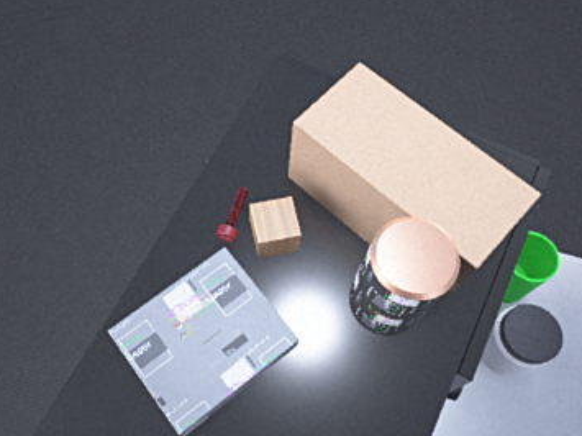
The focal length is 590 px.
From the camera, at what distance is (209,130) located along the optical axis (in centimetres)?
203.5

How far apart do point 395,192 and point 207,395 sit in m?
0.228

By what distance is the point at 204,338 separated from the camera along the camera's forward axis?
502mm

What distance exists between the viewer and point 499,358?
0.797 meters

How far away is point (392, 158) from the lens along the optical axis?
501 mm

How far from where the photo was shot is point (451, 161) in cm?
50.2

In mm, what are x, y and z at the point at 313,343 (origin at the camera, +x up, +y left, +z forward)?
(-113, -20, 534)

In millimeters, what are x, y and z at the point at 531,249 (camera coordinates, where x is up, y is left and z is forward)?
(-46, -340, 861)

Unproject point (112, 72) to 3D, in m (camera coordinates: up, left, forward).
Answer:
(0.526, 0.649, 2.115)

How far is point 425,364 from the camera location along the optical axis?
20.93 inches

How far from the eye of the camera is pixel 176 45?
2.179 metres

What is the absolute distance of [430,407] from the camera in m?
0.517

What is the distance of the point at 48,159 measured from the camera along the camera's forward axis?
6.421ft
